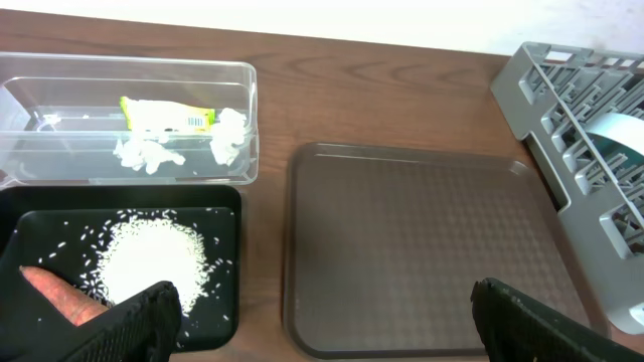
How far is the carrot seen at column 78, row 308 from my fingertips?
0.350 metres
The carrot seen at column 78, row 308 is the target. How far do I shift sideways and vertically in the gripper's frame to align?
0.247 metres to the left / 0.186 metres down
